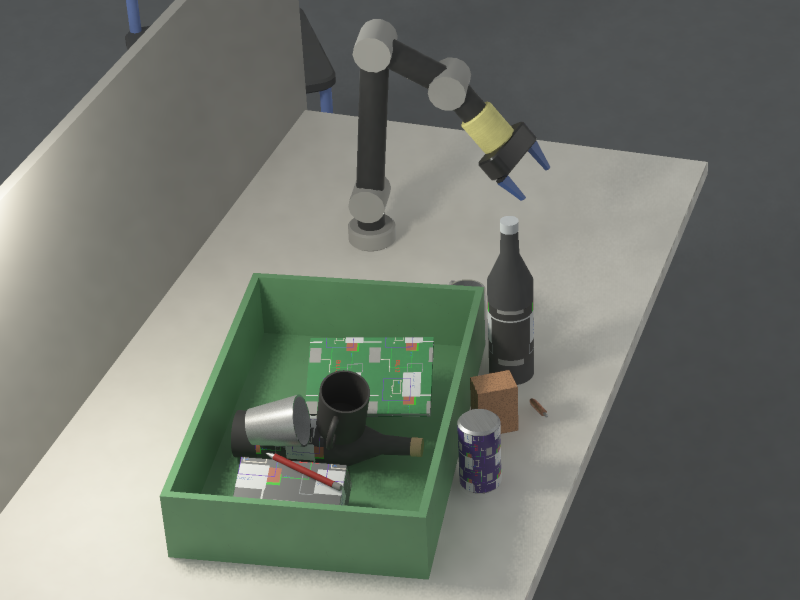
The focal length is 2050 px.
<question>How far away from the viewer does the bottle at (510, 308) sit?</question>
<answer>~10.9ft.</answer>
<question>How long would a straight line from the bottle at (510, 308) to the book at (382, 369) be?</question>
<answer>~0.8ft.</answer>
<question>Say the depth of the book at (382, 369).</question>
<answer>~10.8ft.</answer>
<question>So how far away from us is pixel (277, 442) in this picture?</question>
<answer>~10.4ft.</answer>
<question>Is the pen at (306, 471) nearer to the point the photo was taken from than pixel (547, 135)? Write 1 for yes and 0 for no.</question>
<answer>1</answer>
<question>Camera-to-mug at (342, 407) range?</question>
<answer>~10.6ft.</answer>
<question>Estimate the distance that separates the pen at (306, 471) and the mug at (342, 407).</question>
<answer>~0.6ft.</answer>
